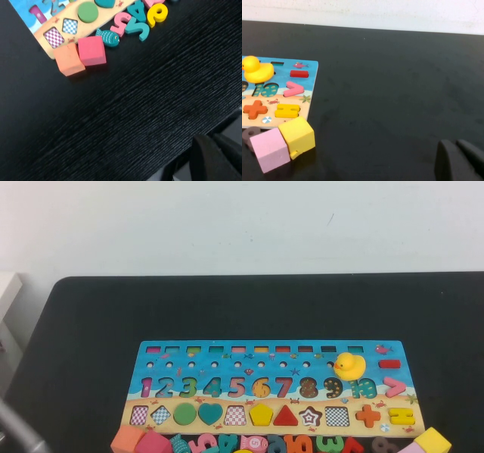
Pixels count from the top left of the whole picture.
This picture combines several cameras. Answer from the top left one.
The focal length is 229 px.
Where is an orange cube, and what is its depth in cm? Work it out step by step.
Pixel: (68, 59)
Edge pixels: (63, 45), (74, 73)
Apparent size = √((74 - 63)² + (73 - 45)²) = 30 px
True size ≈ 4.7 cm
Distance = focal length · true size / apparent size = 229 · 4.7 / 30 = 35.9 cm
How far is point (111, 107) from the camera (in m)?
0.364
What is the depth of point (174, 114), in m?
0.358
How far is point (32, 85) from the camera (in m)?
0.379
